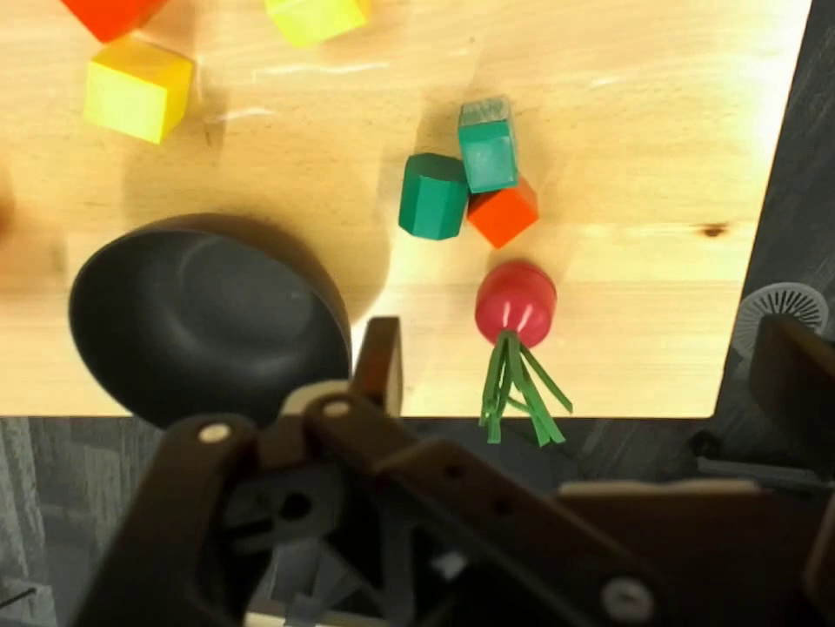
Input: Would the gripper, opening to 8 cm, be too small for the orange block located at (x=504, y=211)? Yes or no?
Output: No
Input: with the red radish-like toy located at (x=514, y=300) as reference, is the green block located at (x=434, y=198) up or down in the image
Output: Up
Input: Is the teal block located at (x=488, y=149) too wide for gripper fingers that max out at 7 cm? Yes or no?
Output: No
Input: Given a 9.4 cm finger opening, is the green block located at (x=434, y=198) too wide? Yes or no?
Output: No
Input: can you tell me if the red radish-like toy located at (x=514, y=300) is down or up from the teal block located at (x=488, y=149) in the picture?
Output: Down
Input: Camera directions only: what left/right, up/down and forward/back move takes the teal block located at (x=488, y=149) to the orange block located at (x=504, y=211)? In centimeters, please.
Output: 1.0 cm right, 2.8 cm down and 3.4 cm forward
